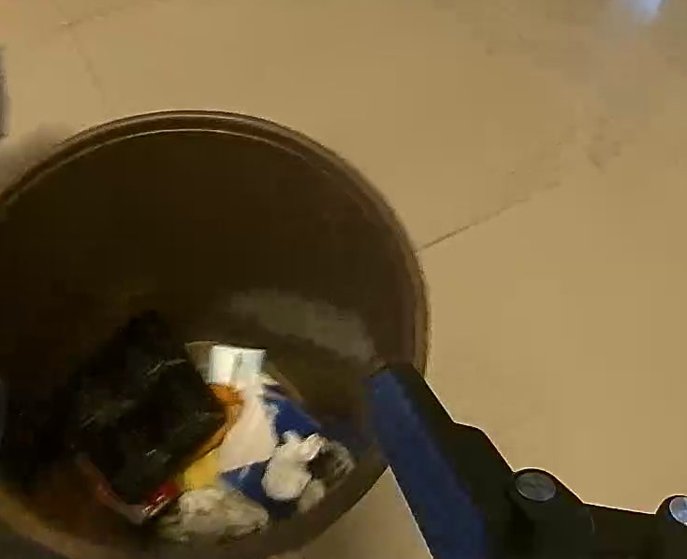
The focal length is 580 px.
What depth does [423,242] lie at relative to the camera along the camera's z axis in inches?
26.10

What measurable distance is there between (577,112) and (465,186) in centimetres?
28.2

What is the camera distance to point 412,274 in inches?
11.68

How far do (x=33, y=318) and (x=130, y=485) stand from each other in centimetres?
15.7

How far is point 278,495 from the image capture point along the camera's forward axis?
434 mm

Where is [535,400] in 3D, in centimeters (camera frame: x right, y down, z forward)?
(21.0, 12.9, 58.6)

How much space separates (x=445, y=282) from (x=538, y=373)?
0.147 meters

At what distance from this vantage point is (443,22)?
893mm

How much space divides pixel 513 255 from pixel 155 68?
0.547 metres

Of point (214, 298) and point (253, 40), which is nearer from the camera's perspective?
point (214, 298)

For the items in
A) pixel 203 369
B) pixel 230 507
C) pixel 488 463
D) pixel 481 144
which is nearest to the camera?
pixel 488 463

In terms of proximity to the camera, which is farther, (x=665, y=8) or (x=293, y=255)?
(x=665, y=8)

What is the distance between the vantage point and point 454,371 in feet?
1.934

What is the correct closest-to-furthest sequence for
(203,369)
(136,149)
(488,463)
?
(488,463), (136,149), (203,369)

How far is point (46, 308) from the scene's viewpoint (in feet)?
1.152

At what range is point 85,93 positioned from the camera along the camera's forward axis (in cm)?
70.9

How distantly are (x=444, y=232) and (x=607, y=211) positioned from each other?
26.1 centimetres

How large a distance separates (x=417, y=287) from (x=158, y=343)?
219 millimetres

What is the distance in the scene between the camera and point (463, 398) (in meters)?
0.576

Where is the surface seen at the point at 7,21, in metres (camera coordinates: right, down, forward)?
(-0.547, -0.436, 0.772)

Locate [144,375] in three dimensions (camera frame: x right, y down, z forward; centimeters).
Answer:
(-14.7, 7.5, 41.2)

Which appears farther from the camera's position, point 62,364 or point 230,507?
point 230,507

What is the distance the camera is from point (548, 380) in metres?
0.600
